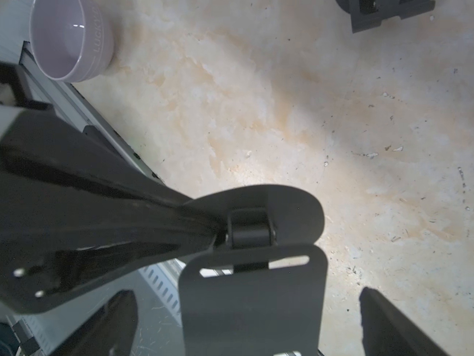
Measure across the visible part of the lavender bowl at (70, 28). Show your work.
Actual size: about 11.3 cm
Opposite edges: (29, 30), (112, 30)
Apparent size = 112 - 29 = 83 px
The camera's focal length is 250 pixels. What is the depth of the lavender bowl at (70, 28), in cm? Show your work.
Depth = focal length * actual size / apparent size = 250 * 11.3 / 83 = 34.0 cm
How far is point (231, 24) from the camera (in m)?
0.28
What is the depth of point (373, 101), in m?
0.23
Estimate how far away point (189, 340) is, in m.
0.10
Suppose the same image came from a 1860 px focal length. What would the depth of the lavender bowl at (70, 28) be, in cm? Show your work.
Depth = focal length * actual size / apparent size = 1860 * 11.3 / 83 = 253.2 cm
